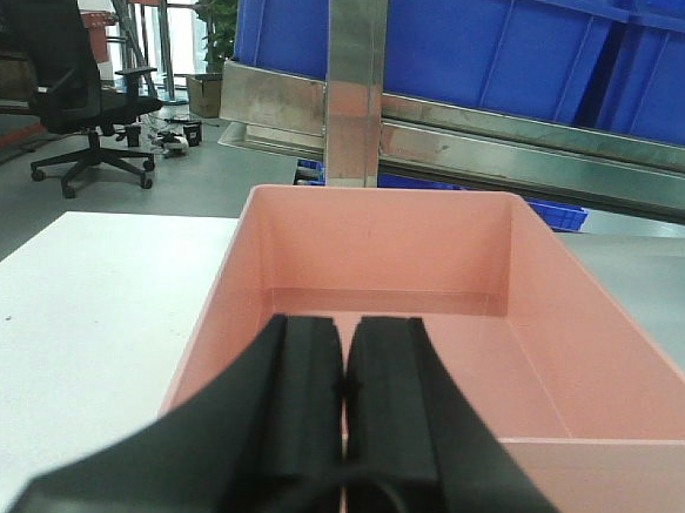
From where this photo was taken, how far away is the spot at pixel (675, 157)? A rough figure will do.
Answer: It's 72 cm away.
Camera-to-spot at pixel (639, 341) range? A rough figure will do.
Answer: Roughly 33 cm.
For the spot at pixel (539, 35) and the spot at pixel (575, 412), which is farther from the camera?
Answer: The spot at pixel (539, 35) is the more distant one.
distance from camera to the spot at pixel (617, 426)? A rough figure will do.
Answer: I'd estimate 34 cm.
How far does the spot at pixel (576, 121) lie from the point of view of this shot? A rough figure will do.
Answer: About 74 cm from the camera.
